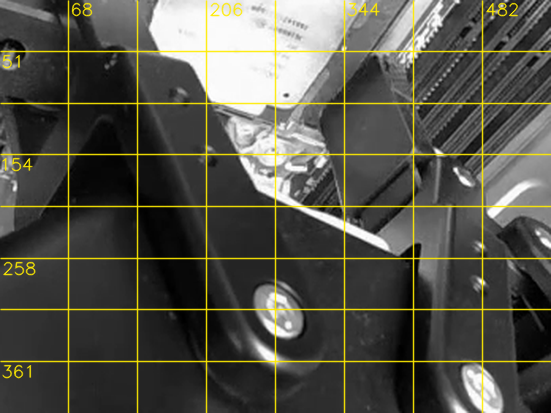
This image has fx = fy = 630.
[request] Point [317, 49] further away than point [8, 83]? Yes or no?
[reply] yes
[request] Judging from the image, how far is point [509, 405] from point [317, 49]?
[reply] Somewhere around 3.5 inches.
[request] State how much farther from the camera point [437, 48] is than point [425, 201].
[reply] Point [437, 48] is farther by 1.5 inches.
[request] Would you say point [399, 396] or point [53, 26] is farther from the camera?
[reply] The farther one is point [53, 26].
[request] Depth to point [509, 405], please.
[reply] 3.2 inches or so.
